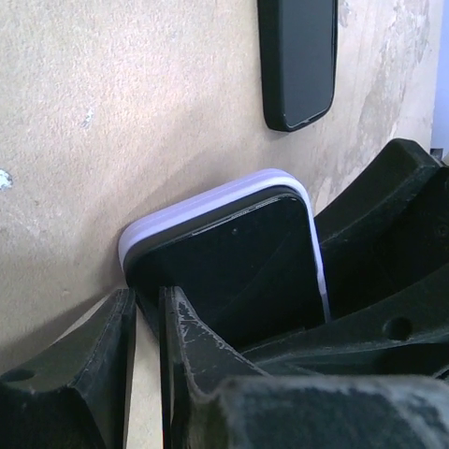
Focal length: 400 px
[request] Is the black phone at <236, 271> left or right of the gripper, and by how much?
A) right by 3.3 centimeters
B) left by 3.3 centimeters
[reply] A
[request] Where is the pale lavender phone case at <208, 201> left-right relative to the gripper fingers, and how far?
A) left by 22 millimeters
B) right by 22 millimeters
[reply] B
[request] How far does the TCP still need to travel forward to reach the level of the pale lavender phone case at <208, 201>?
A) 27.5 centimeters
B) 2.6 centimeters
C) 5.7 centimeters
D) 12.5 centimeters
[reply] B
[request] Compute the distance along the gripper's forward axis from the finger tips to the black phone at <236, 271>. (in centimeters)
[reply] 1.0 centimeters.
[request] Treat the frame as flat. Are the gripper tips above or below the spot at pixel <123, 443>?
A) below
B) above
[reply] B
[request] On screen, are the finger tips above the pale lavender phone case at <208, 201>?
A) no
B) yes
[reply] A
